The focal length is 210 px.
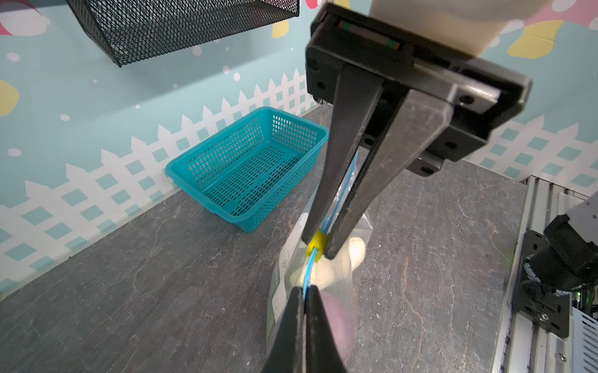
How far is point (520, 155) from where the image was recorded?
0.576 metres

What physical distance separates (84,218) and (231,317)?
41.7 cm

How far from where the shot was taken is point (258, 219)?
0.468 m

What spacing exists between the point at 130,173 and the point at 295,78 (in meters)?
0.589

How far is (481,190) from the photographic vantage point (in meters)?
0.553

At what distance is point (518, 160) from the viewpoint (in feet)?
1.919

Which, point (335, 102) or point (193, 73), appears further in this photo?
point (193, 73)

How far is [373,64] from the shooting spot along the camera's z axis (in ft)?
0.301

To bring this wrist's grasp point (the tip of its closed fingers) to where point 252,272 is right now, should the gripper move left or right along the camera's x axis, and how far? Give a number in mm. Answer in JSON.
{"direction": "left", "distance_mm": 102}

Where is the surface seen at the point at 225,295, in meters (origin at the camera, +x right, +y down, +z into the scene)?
(-0.148, 0.204, 0.395)

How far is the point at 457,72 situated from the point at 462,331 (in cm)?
42.9

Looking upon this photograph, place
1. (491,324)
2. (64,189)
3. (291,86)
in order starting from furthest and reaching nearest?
1. (291,86)
2. (64,189)
3. (491,324)

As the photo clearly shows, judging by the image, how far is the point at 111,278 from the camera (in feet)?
1.376

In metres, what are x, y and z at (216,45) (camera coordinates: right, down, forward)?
(-0.221, -0.321, 0.534)

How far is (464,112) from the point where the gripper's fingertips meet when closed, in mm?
116

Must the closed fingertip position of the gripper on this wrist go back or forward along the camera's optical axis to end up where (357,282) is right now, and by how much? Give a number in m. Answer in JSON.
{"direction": "forward", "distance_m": 0.300}

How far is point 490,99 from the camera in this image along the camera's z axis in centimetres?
9.1

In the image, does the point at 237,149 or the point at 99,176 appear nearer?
the point at 99,176

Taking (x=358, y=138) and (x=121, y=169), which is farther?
(x=121, y=169)

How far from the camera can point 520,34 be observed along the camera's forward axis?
1.551 feet

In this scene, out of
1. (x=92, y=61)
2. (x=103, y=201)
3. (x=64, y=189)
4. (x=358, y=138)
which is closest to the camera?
(x=358, y=138)

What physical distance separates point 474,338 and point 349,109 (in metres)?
0.451

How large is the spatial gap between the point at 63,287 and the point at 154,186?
9.74 inches

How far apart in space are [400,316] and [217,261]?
364 millimetres

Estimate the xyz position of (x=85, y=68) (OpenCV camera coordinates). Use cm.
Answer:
(-40.2, -19.1, 38.5)

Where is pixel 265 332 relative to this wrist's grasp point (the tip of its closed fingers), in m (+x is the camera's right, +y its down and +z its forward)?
(-0.063, 0.191, 0.261)

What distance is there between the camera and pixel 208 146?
1.810 feet
